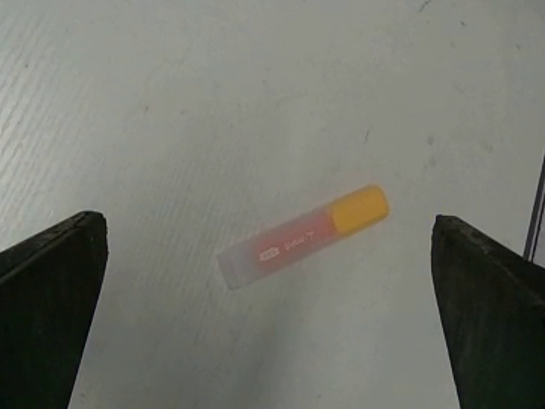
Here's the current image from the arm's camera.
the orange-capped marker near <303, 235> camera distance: 0.363 m.
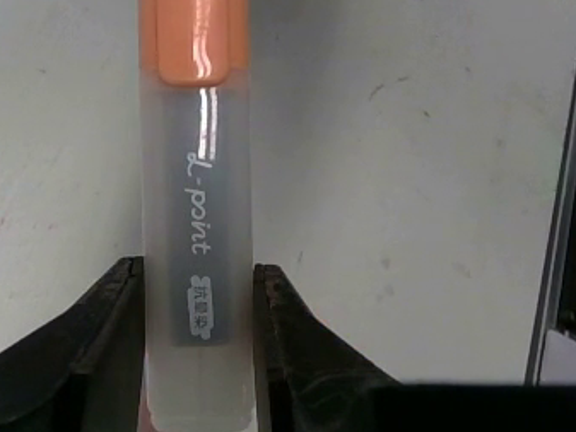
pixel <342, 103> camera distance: 0.390 m.
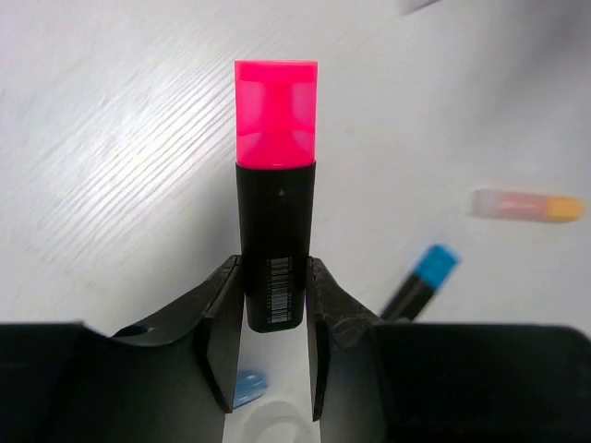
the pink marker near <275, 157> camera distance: 0.114 m.
